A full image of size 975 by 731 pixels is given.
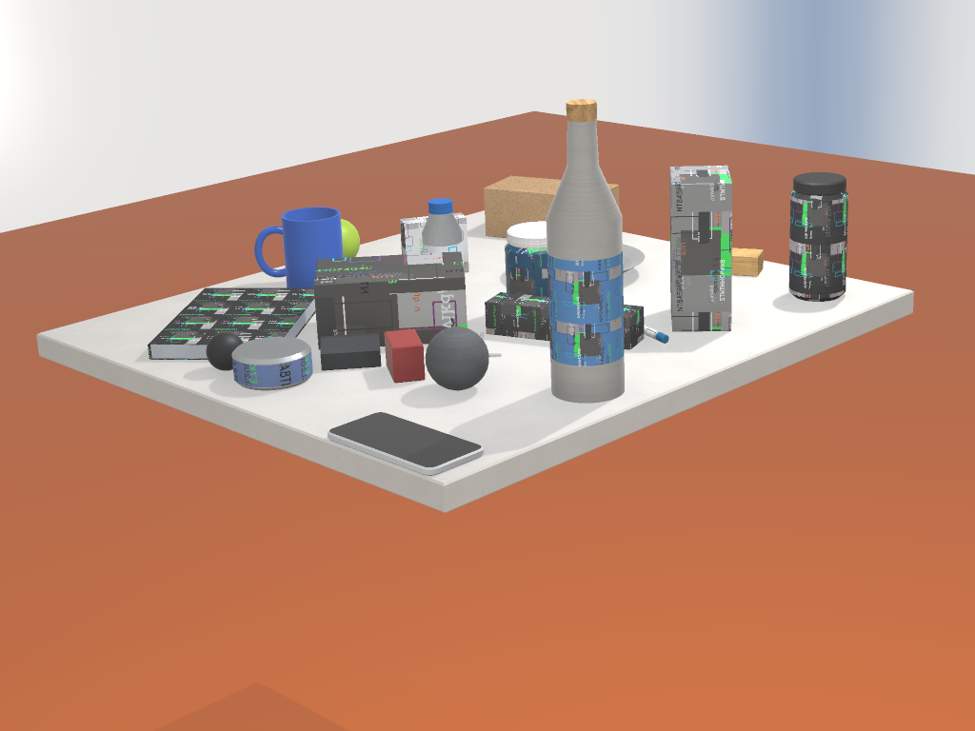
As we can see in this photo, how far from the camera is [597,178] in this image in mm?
1690

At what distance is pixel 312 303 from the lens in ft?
6.79

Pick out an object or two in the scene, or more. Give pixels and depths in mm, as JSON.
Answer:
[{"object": "ball", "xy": [457, 358], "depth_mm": 1756}, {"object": "jar", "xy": [818, 236], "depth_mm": 2006}]

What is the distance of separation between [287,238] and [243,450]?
214.4cm

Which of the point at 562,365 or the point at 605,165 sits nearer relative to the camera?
the point at 562,365

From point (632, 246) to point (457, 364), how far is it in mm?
619

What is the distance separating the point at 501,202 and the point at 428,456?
823 millimetres

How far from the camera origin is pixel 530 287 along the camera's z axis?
197.6cm

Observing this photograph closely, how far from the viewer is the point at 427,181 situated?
6.95 metres

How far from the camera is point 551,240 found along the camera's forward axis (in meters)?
1.71

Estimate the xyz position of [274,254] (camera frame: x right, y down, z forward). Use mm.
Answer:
(-741, -386, 5967)

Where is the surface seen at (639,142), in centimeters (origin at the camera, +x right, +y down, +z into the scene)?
(66.5, -97.8, 750.8)

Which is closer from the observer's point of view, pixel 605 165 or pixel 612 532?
pixel 612 532

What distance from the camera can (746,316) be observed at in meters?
2.00

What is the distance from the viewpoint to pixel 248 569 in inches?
140.89

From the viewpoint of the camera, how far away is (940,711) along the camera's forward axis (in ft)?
9.63

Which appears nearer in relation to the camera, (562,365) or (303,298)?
(562,365)

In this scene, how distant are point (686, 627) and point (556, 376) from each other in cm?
161.2
